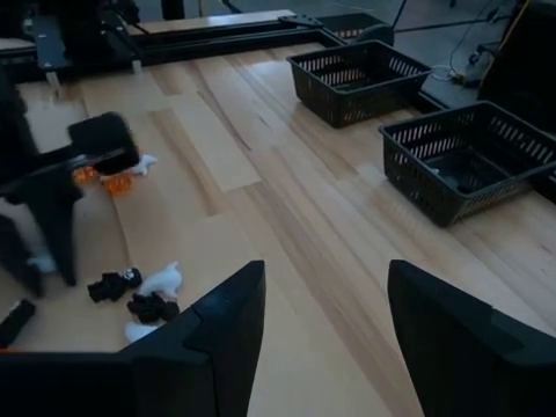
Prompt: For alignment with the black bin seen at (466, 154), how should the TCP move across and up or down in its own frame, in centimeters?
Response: Move 18.7 cm right and 3.6 cm down.

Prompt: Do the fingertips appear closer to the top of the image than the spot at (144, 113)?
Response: No.

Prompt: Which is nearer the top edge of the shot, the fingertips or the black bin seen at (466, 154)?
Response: The black bin seen at (466, 154) is nearer the top of the shot than the fingertips.

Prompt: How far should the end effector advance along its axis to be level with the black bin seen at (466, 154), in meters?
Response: Around 0.326 m forward.

